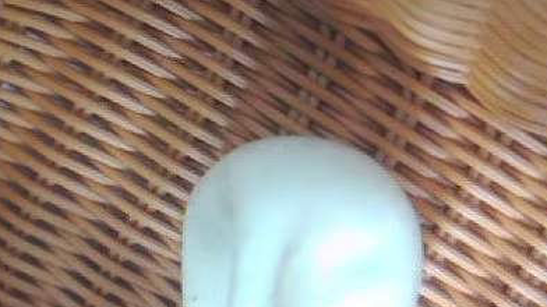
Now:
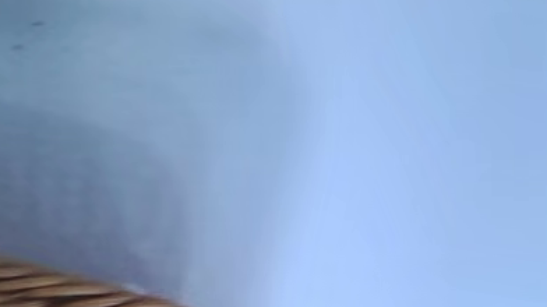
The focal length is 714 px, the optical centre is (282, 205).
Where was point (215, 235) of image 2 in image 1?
out of view
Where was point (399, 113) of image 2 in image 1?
out of view
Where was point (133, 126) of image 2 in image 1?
out of view
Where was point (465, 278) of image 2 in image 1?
out of view
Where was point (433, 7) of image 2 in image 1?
out of view
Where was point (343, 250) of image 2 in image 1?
out of view
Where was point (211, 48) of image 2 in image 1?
out of view
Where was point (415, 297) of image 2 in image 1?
out of view
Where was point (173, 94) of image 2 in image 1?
out of view
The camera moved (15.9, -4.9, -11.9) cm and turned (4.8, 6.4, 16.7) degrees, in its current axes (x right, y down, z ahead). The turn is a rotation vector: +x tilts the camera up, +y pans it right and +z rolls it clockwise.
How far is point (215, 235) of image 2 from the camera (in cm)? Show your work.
Same point in image 1: out of view, so can't triangulate
Estimated depth: about 30.0 cm
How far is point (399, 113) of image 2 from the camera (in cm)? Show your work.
Same point in image 1: out of view, so can't triangulate
Estimated depth: about 29.8 cm
